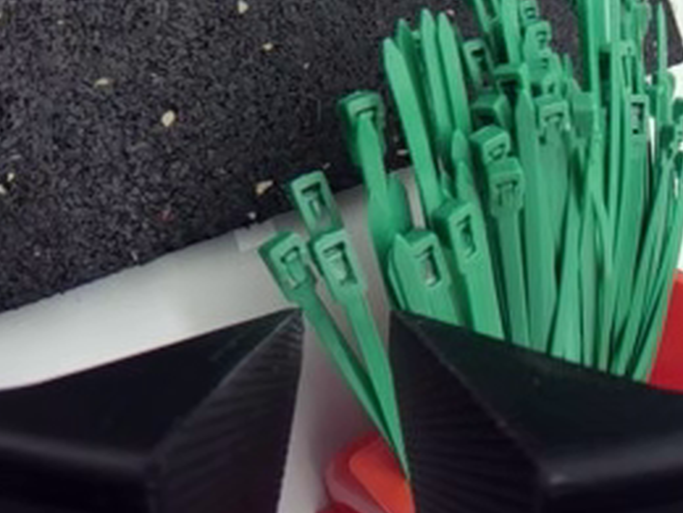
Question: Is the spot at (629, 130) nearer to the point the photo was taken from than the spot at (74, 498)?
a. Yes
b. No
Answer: b. No

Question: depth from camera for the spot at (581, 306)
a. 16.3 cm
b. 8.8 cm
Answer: a. 16.3 cm

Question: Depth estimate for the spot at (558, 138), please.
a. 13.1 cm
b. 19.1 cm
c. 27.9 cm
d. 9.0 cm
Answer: a. 13.1 cm

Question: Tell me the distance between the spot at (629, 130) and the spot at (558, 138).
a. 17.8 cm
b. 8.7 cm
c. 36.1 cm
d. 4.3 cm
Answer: d. 4.3 cm

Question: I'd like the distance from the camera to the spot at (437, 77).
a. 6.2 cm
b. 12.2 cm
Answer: b. 12.2 cm

